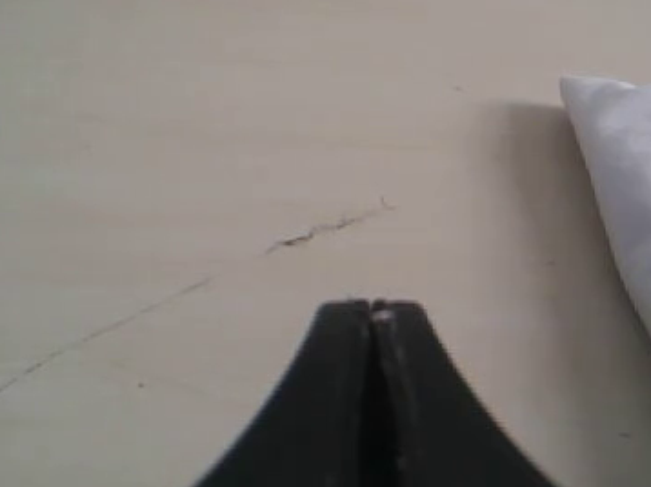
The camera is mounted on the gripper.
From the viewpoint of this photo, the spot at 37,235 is 0.386 m away.
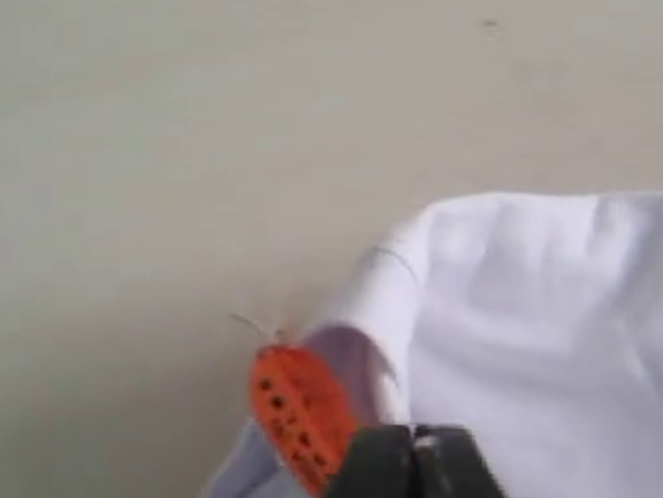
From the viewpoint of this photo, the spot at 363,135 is 0.280 m away.
